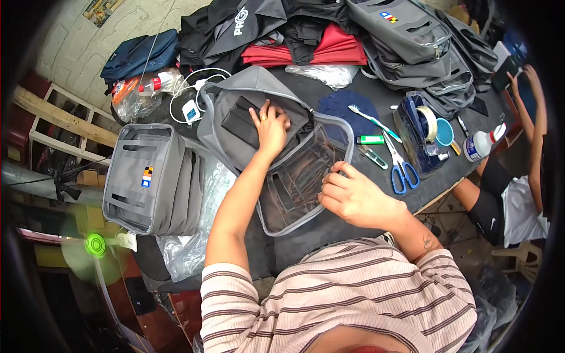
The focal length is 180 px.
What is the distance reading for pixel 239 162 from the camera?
1.485ft

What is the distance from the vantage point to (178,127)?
626mm

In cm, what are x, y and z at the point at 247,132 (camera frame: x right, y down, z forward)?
(-8.1, -11.1, 45.1)

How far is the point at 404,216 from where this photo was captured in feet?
0.74

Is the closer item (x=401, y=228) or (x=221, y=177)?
(x=401, y=228)

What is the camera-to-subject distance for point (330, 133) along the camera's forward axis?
30.6 centimetres

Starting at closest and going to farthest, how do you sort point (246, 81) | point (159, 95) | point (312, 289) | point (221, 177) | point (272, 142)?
1. point (312, 289)
2. point (246, 81)
3. point (272, 142)
4. point (221, 177)
5. point (159, 95)

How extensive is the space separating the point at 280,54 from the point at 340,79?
205 mm

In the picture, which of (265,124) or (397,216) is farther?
(265,124)

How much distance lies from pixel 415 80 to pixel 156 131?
706 mm

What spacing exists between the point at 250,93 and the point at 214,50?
28.9cm

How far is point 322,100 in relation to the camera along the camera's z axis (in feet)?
1.63

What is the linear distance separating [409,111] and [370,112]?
127 mm

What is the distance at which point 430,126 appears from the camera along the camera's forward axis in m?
0.30

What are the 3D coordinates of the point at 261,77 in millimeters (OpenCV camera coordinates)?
(-38, -215, 357)

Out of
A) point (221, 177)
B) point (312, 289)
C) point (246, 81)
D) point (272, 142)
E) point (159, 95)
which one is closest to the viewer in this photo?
point (312, 289)

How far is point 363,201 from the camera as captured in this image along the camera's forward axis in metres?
0.23

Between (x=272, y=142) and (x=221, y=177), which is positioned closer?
(x=272, y=142)

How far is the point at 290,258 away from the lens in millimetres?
437

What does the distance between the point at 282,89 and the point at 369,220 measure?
31.3 centimetres

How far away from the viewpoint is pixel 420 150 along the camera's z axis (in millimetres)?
343

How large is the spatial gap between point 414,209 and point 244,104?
531 millimetres

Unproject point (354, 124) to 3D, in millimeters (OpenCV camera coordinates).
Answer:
(211, -142, 460)
